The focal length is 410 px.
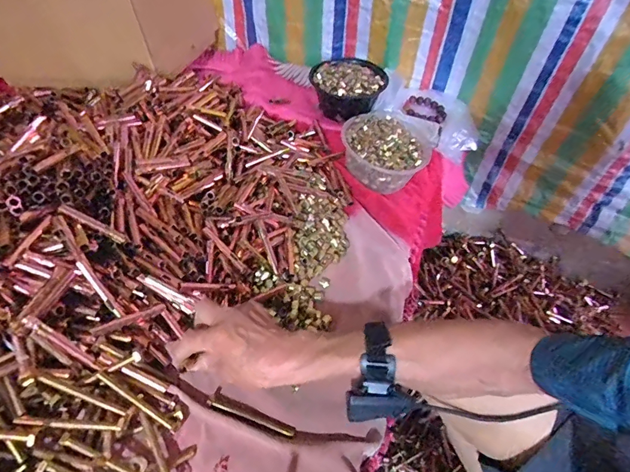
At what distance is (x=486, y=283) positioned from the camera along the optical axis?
3.663 feet

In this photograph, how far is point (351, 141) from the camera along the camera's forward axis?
29.35 inches

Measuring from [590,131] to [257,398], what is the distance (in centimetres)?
86.9

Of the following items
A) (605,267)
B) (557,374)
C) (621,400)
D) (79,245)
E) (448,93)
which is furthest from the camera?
(605,267)

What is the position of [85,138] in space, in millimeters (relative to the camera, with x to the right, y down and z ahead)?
(-337, -142, 605)

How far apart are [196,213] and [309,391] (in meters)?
0.301

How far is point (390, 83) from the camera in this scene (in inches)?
35.94

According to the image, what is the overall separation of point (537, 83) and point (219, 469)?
2.859 ft

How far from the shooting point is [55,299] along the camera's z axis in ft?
1.531

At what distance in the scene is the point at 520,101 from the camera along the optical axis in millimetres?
912

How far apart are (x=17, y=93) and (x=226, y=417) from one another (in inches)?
32.03

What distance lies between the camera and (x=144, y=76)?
73.3 centimetres

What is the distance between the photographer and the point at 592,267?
1.234 m

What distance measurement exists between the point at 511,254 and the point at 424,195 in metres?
0.556

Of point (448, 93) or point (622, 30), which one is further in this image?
point (448, 93)

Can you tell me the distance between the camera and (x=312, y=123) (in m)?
0.869

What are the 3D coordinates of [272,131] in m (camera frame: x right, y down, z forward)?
(-0.080, -0.198, 0.783)

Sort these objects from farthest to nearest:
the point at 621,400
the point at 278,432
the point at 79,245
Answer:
1. the point at 79,245
2. the point at 278,432
3. the point at 621,400

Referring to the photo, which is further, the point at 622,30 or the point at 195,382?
the point at 622,30

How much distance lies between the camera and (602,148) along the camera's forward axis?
92.6 cm

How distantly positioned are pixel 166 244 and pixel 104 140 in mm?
195

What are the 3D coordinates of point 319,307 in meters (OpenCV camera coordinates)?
(0.006, 0.100, 0.578)

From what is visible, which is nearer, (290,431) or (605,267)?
(290,431)
